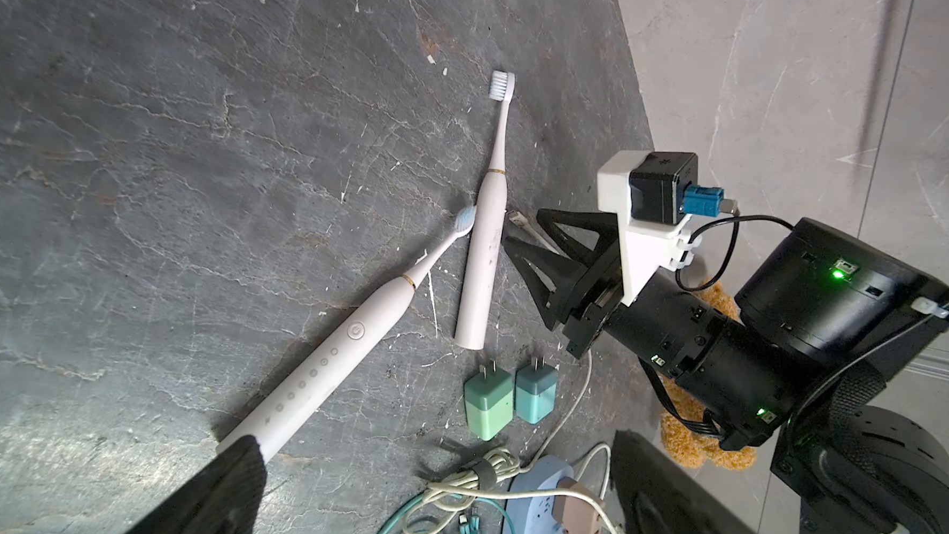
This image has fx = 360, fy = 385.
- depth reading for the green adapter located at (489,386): 0.310 m
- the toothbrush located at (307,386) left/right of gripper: Left
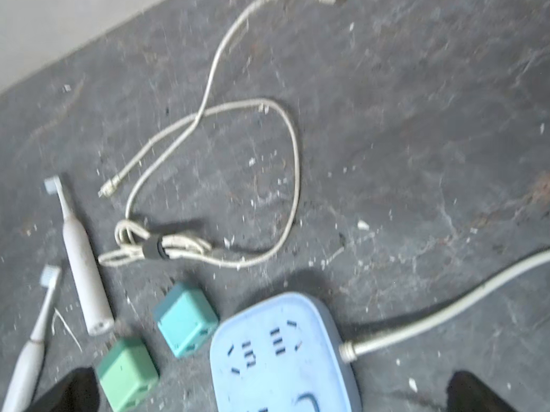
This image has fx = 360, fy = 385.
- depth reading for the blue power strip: 0.239 m
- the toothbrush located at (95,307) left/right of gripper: Left
